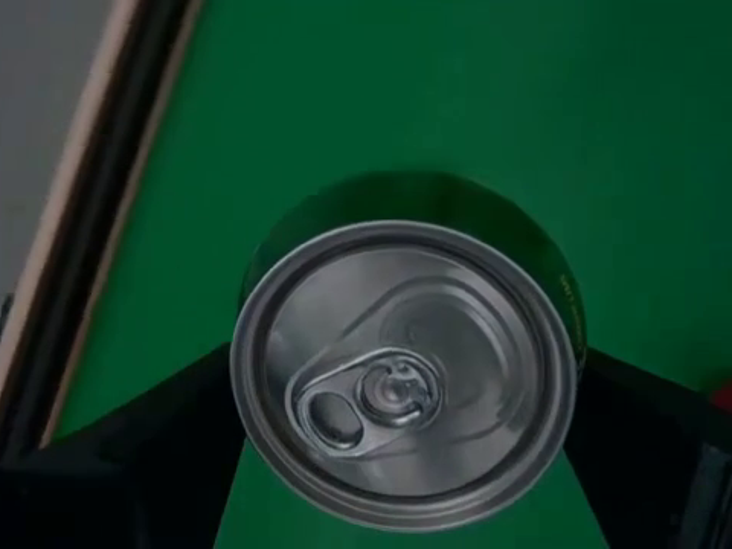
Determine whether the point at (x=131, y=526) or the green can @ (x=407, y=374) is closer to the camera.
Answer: point at (x=131, y=526)
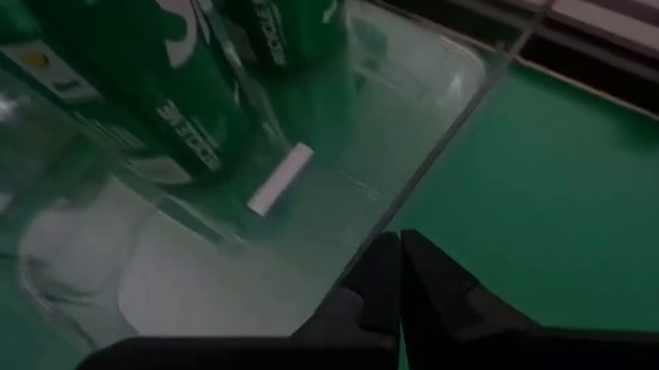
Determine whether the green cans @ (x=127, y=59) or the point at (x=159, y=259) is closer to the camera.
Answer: green cans @ (x=127, y=59)
